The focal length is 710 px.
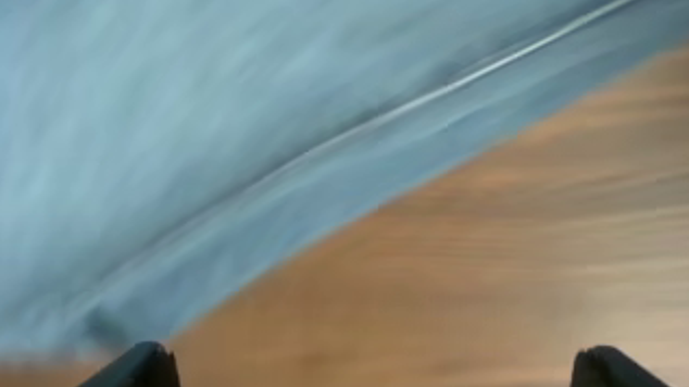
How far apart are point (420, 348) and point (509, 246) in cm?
7.8

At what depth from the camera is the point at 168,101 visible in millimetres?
360

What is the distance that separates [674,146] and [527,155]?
0.180 feet

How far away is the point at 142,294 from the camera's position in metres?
0.437

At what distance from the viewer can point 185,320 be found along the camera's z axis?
0.427 meters

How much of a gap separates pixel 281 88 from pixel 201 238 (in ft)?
0.362

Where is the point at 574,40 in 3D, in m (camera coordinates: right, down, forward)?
(0.084, -0.056, 0.250)

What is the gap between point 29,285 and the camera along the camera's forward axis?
493 millimetres

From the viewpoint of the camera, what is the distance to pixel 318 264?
1.172ft

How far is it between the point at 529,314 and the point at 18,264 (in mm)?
349

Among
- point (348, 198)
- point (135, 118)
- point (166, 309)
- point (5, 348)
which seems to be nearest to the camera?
point (348, 198)

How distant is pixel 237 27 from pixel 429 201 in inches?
4.61

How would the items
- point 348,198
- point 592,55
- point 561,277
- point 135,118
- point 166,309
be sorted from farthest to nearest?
point 166,309
point 135,118
point 348,198
point 561,277
point 592,55

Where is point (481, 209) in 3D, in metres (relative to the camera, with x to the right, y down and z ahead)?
(0.058, 0.007, 0.299)

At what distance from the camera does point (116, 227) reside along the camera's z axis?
42.2 cm

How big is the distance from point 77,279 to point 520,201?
11.96 inches

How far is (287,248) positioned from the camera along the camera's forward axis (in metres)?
0.363

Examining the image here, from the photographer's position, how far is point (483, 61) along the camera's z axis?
0.885ft

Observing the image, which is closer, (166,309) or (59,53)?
(59,53)

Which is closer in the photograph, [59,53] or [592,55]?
[592,55]

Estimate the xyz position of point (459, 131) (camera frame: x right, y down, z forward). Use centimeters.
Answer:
(4.8, -2.6, 28.8)

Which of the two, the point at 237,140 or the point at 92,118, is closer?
the point at 237,140

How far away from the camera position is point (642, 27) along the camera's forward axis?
0.776ft
